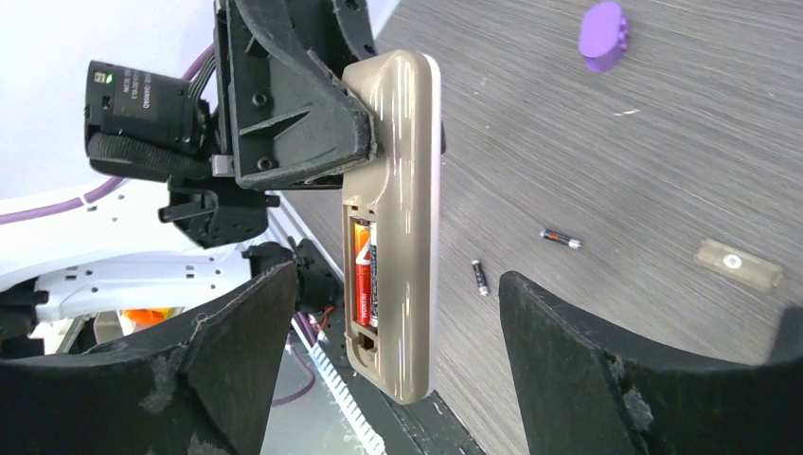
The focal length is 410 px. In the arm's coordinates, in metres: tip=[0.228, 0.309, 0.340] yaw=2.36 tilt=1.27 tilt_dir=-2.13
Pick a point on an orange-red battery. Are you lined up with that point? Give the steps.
Orange-red battery: pixel (362, 277)
Spot straight below the gripper: (395, 275)
Offset right in the picture ≈ -0.019 m
Offset up in the picture ≈ 0.002 m
Picture right, in the arm's axes = (cos(yaw), sin(yaw)) = (cos(2.36), sin(2.36)) = (-0.710, 0.704)
Picture up, in the arm's axes = (-sin(yaw), cos(yaw)) = (-0.704, -0.710)
Move = offset right × picture right + offset up × picture up = -0.019 × (-0.710, 0.704) + 0.002 × (-0.704, -0.710) = (0.012, -0.015) m
New position = tip + move = (0.228, 0.309) + (0.012, -0.015) = (0.240, 0.294) m
Distance to move = √(0.012² + (-0.015)²) = 0.019 m
Lined up (within 0.02 m)? 0.019 < 0.02, so yes
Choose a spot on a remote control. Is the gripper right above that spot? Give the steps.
Remote control: pixel (402, 191)
Spot straight below the gripper: (395, 275)
Offset right in the picture ≈ 0.014 m
Offset up in the picture ≈ 0.025 m
Picture right, in the arm's axes = (cos(yaw), sin(yaw)) = (cos(2.36), sin(2.36)) = (-0.710, 0.704)
Picture up, in the arm's axes = (-sin(yaw), cos(yaw)) = (-0.704, -0.710)
Move = offset right × picture right + offset up × picture up = 0.014 × (-0.710, 0.704) + 0.025 × (-0.704, -0.710) = (-0.028, -0.008) m
New position = tip + move = (0.228, 0.309) + (-0.028, -0.008) = (0.200, 0.301) m
Distance to move = √((-0.028)² + (-0.008)²) = 0.029 m
Lined up (within 0.02 m)? 0.029 ≥ 0.02, so no
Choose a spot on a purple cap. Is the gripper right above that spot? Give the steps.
Purple cap: pixel (603, 23)
Spot straight below the gripper: (395, 275)
Offset right in the picture ≈ 0.061 m
Offset up in the picture ≈ 0.309 m
Picture right, in the arm's axes = (cos(yaw), sin(yaw)) = (cos(2.36), sin(2.36)) = (-0.710, 0.704)
Picture up, in the arm's axes = (-sin(yaw), cos(yaw)) = (-0.704, -0.710)
Move = offset right × picture right + offset up × picture up = 0.061 × (-0.710, 0.704) + 0.309 × (-0.704, -0.710) = (-0.261, -0.176) m
New position = tip + move = (0.228, 0.309) + (-0.261, -0.176) = (-0.033, 0.133) m
Distance to move = √((-0.261)² + (-0.176)²) = 0.315 m
Lined up (within 0.02 m)? 0.315 ≥ 0.02, so no
